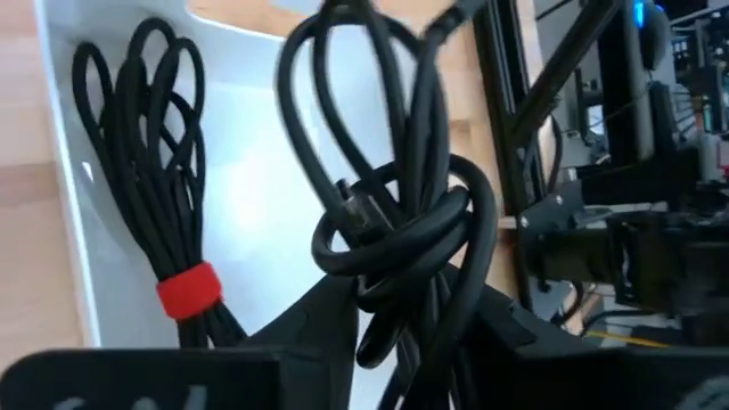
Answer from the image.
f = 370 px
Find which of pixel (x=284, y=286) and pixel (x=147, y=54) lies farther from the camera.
pixel (x=284, y=286)
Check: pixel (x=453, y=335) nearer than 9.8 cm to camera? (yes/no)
Yes
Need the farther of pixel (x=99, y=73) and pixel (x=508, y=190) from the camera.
pixel (x=508, y=190)
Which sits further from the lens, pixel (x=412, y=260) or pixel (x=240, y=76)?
pixel (x=240, y=76)
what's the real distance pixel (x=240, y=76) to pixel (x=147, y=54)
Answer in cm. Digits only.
4.5
